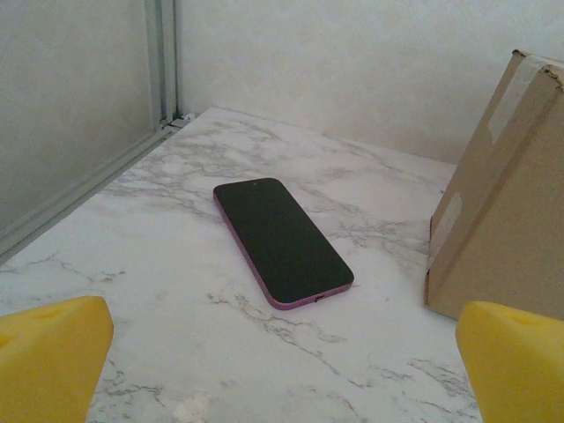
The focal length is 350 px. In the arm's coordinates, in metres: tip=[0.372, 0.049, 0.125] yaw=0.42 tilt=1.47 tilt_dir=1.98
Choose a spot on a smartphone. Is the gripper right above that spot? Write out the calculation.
Smartphone: pixel (282, 242)
Going straight down, the gripper lands: below the picture
Offset right in the picture ~ 0.012 m
Offset up in the picture ~ 0.155 m
Picture right, in the arm's axes = (cos(yaw), sin(yaw)) = (cos(0.42), sin(0.42)) = (0.913, 0.408)
Picture up, in the arm's axes = (-sin(yaw), cos(yaw)) = (-0.408, 0.913)
Move = offset right * picture right + offset up * picture up = 0.012 * (0.913, 0.408) + 0.155 * (-0.408, 0.913) = (-0.052, 0.146) m
Target = tip + move = (0.372, 0.049) + (-0.052, 0.146) = (0.320, 0.195) m
Length of the move = sqrt((-0.052)**2 + 0.146**2) = 0.155 m
Lined up (within 0.02 m)? 0.155 >= 0.02, so no
